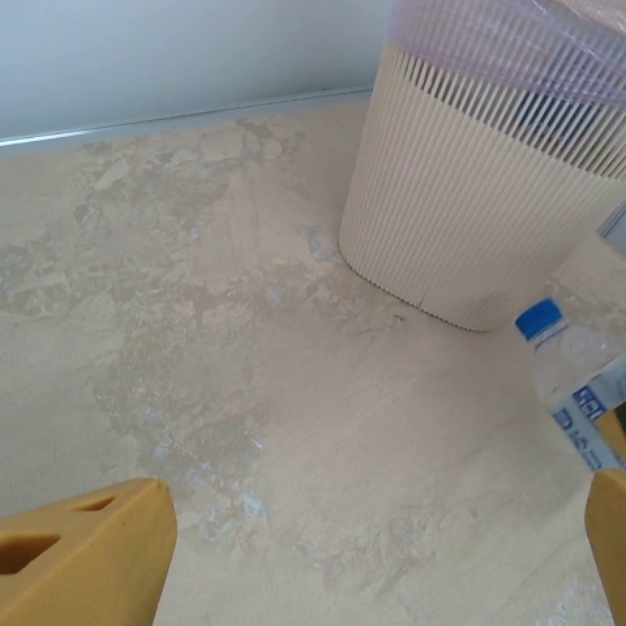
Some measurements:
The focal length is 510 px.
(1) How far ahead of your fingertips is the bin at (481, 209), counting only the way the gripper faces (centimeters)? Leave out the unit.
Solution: 31.4
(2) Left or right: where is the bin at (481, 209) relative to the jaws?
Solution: right
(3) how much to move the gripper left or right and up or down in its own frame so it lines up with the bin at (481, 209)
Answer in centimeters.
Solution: 8.1 right / 3.0 down
